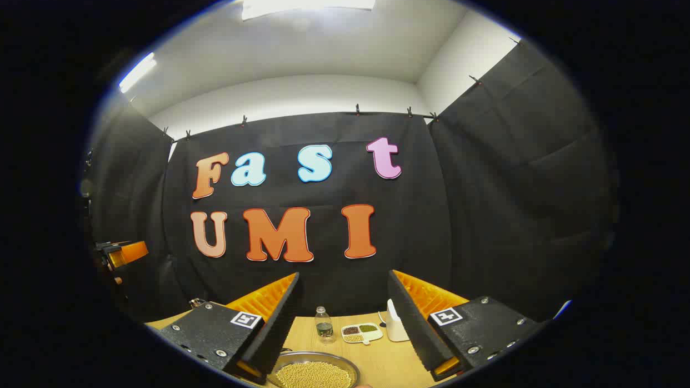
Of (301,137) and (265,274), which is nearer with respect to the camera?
(265,274)

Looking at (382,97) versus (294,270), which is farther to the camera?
(382,97)

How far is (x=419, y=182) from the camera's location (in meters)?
0.947

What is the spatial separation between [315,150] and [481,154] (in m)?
0.946

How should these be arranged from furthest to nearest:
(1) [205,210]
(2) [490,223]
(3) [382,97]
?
(3) [382,97] → (1) [205,210] → (2) [490,223]

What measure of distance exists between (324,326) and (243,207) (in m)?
0.721

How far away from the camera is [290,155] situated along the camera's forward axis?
2.998 feet

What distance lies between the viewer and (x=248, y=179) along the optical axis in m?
0.849

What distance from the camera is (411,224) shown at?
2.866 ft

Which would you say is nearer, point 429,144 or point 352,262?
point 352,262

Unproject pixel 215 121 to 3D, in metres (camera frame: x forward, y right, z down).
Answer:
(1.317, -1.330, -0.855)

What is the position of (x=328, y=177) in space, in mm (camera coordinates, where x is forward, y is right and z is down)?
(908, -84, -99)

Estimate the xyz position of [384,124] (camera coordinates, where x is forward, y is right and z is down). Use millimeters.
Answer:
(1068, 259, -520)

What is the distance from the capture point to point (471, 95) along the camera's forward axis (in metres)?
0.773

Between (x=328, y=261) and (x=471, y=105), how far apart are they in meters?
1.361

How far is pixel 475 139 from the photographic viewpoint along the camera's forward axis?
790 millimetres

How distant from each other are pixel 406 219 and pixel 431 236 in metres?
0.185

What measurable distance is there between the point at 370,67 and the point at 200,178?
2.414 meters

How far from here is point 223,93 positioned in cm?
145.2

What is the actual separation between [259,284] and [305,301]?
25.5cm

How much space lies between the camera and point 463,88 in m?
1.184

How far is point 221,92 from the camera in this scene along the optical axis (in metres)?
1.447

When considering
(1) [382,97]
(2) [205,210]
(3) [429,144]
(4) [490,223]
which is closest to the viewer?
(4) [490,223]
